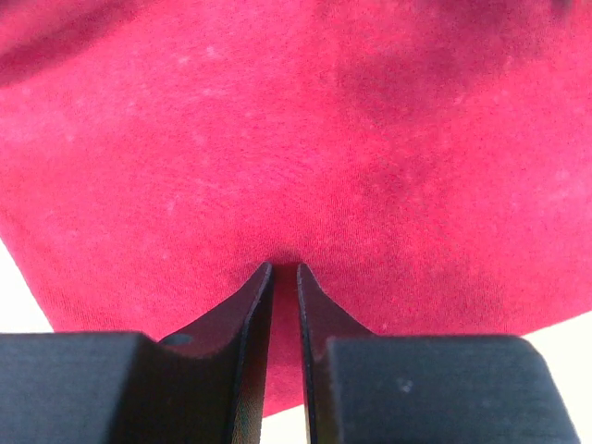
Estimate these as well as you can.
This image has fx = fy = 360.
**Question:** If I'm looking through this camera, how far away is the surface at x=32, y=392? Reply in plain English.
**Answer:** Seen from the camera, the surface at x=32, y=392 lies at a depth of 3.1 cm.

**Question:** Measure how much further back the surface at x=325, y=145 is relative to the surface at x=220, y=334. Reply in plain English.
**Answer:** Taking the surface at x=220, y=334 as the reference, the surface at x=325, y=145 is farther away by 5.5 cm.

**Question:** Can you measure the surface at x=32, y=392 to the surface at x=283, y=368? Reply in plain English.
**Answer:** The real-world distance between the surface at x=32, y=392 and the surface at x=283, y=368 is approximately 13.1 cm.

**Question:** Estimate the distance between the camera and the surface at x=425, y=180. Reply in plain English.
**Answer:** From the lens, the surface at x=425, y=180 is about 13.8 cm away.

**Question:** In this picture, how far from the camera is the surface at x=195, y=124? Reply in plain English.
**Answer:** In this image, the depth of the surface at x=195, y=124 is roughly 13.0 cm.

